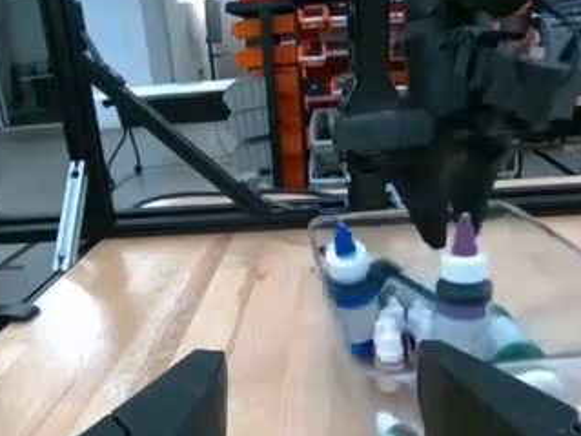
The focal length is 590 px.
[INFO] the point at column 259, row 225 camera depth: 773 mm
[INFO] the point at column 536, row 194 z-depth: 795 mm
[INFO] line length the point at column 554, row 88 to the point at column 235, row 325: 309 mm
